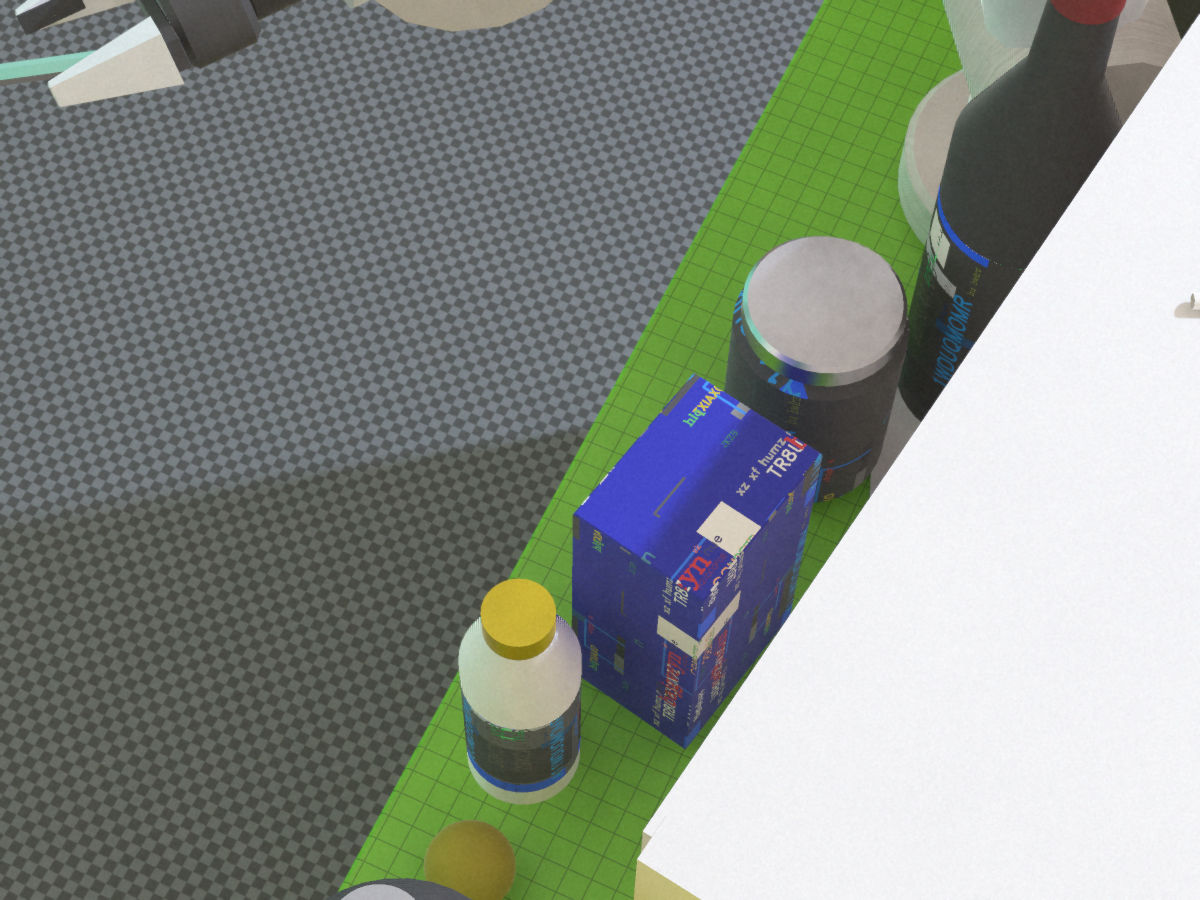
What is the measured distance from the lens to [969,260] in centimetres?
99.1

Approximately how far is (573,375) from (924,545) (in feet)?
3.977

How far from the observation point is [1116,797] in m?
0.706

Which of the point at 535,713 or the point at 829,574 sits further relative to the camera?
the point at 535,713

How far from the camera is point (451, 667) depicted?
5.949 feet

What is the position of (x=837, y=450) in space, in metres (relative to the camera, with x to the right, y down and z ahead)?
(0.109, 0.000, 1.043)

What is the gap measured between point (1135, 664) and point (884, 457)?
1.257 feet

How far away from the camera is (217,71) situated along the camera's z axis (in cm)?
210.9

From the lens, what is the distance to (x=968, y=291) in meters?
1.008

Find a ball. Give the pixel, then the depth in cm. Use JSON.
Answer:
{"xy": [471, 860], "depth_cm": 96.2}

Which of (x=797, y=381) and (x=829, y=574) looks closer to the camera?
(x=829, y=574)

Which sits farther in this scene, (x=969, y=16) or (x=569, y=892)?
(x=969, y=16)

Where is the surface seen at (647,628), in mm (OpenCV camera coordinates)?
(20, 75, 953)

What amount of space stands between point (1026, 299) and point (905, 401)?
322mm

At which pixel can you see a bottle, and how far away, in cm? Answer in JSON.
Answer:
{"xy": [521, 694], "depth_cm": 92.2}

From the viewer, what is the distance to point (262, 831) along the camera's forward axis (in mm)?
1743

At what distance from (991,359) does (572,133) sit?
4.361 ft

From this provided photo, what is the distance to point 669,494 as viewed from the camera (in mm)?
920

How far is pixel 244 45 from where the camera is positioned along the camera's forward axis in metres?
0.961
